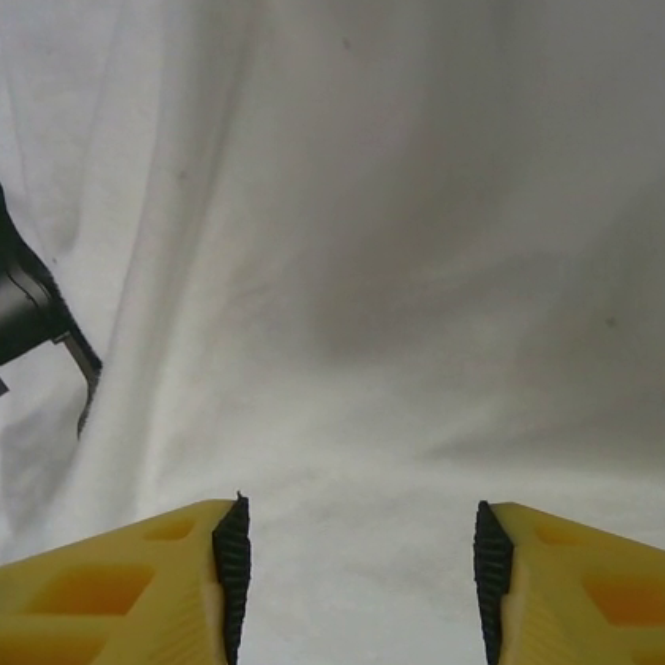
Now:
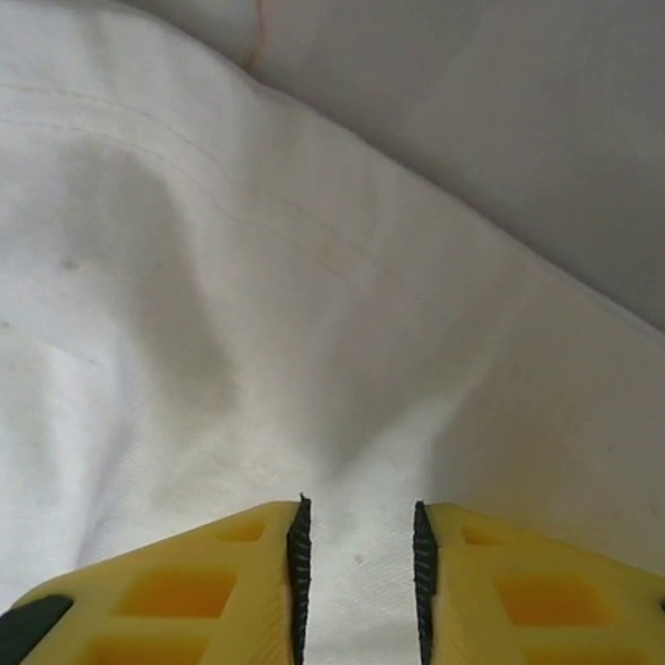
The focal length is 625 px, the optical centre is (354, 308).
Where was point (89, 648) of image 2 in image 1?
on the gripper
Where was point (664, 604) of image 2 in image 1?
on the gripper
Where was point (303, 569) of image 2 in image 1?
on the gripper
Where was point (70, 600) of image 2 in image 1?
on the gripper
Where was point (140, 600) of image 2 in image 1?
on the gripper
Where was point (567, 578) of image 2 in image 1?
on the gripper
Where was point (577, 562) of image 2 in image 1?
on the gripper
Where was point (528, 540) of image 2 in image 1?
on the gripper
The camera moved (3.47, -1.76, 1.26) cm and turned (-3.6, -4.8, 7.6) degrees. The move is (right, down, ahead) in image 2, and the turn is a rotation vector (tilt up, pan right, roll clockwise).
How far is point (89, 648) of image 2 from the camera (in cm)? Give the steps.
In image 1: it moves with the camera, so can't triangulate
Depth by eye ≈ 5.7 cm
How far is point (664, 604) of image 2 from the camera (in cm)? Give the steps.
In image 1: it moves with the camera, so can't triangulate
Depth by eye ≈ 6.2 cm
